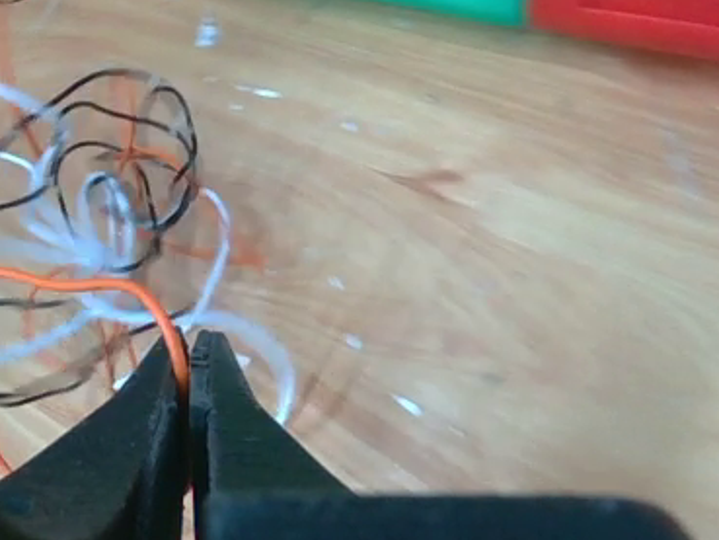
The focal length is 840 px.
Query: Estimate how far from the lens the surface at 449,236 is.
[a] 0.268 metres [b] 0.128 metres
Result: [a]
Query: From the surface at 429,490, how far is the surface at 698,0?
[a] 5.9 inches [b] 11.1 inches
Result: [a]
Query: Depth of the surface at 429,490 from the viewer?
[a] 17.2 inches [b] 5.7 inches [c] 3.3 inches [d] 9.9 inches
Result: [d]
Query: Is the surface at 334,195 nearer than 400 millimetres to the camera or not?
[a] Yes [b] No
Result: [a]
